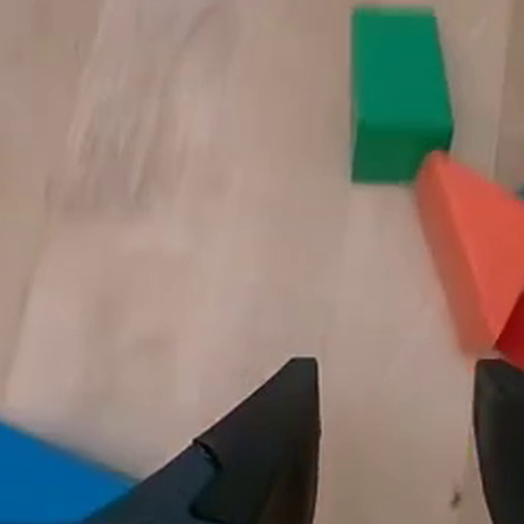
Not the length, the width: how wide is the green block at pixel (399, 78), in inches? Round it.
About 1 inch
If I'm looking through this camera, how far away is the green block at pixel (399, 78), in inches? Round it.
About 8 inches
